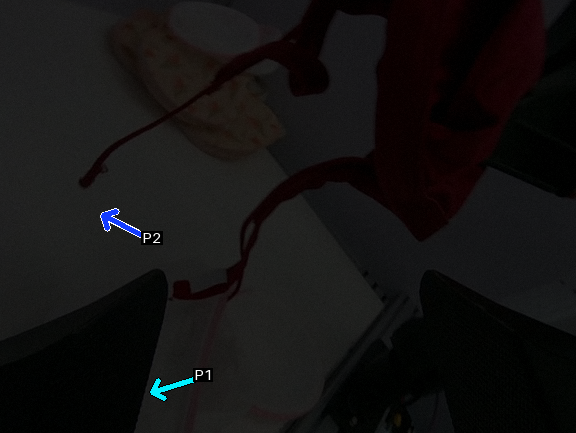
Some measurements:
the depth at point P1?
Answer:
Point P1 appears at a camera distance of 0.287 meters.
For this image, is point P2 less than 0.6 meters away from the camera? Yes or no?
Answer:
Yes
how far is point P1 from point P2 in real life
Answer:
From point P2 to point P1 it is 0.245 meters.
